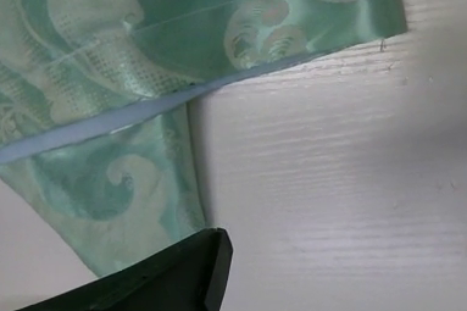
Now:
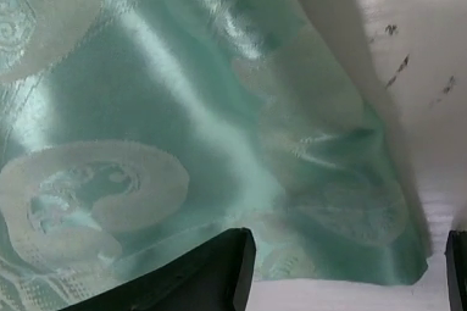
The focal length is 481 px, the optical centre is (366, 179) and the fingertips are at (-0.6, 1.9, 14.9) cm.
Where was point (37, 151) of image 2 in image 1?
out of view
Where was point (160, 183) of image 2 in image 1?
out of view
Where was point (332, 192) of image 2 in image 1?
out of view
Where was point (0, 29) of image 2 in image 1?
out of view
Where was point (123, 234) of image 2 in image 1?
[146, 0]
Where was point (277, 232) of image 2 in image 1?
[276, 13]
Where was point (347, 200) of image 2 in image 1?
out of view
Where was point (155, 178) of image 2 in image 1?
out of view
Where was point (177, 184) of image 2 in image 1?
out of view
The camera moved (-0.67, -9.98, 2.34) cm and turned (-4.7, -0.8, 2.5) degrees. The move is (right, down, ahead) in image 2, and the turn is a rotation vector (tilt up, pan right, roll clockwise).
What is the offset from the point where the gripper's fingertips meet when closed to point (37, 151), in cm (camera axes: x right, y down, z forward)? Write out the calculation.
Match in image 1: out of view, so can't triangulate
Depth by eye ≈ 14.3 cm
Right of the camera ≈ -10.0 cm
Down from the camera ≈ -0.8 cm
From the fingertips = (right, down, depth) − fingertips = (-10.0, -0.8, 14.3) − (-0.6, 1.9, 14.9) = (-9.4, -2.7, -0.6) cm
Would the fingertips close on that exact spot? no
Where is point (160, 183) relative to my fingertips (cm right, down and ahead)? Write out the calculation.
Match in image 1: out of view, so can't triangulate
Depth by eye ≈ 15.2 cm
Right of the camera = (x − centre x) × depth / focal length = (160 − 366) × 15.2 / 481 = -6.5 cm
Down from the camera = (y − centre y) × depth / focal length = (183 − 179) × 15.2 / 481 = 0.1 cm
From the fingertips = (right, down, depth) − fingertips = (-6.5, 0.1, 15.2) − (-0.6, 1.9, 14.9) = (-5.9, -1.8, 0.3) cm
Would the fingertips close on that exact spot? no
